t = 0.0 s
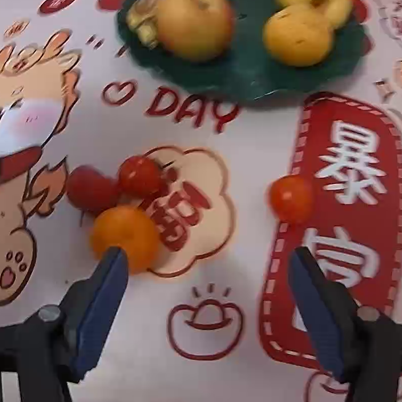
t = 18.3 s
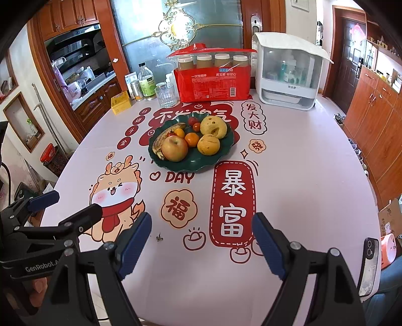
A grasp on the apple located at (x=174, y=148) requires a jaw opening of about 64 mm.
